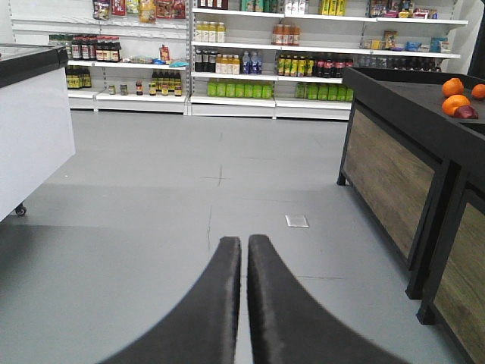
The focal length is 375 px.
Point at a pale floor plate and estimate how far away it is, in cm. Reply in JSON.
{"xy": [297, 222], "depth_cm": 205.0}
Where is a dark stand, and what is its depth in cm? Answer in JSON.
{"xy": [382, 190], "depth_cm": 183.1}
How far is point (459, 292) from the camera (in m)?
1.17
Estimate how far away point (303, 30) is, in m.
4.05
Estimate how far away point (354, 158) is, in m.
2.23
